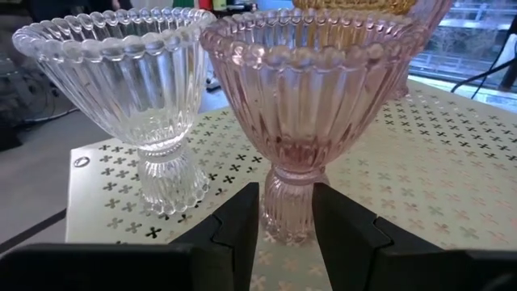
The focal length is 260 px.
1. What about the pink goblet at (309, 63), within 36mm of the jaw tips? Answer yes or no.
No.
